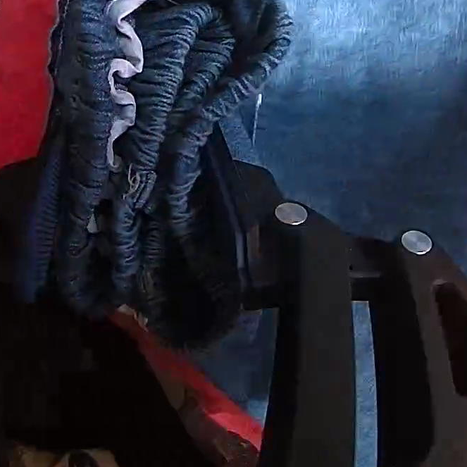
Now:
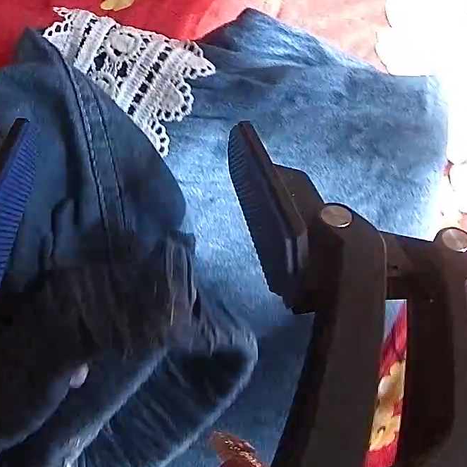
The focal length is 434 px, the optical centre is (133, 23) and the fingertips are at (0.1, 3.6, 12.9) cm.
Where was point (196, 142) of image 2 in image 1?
out of view
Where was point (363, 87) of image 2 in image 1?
out of view
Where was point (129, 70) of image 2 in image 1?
out of view
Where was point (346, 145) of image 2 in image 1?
out of view
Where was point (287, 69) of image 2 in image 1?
out of view
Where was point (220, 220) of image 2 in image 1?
[357, 0]
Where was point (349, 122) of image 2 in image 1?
out of view
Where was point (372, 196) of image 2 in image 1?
out of view
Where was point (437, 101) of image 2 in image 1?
out of view
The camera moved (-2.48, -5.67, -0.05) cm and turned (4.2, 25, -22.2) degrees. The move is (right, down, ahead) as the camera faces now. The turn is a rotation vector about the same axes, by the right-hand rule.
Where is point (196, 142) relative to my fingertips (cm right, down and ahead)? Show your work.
In image 1: out of view, so can't triangulate
Estimated depth: about 16.6 cm
Right of the camera: about 2.5 cm
Down from the camera: about 4.7 cm
Offset = (right, down, depth) - fingertips = (2.5, 4.7, 16.6) - (0.1, 3.6, 12.9) = (2.4, 1.1, 3.7) cm
Between the fingers? no
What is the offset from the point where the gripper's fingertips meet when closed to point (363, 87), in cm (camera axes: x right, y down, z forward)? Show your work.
In image 1: out of view, so can't triangulate
Estimated depth: about 15.5 cm
Right of the camera: about 9.2 cm
Down from the camera: about 2.6 cm
Offset = (right, down, depth) - fingertips = (9.2, 2.6, 15.5) - (0.1, 3.6, 12.9) = (9.1, -1.0, 2.6) cm
Between the fingers? no
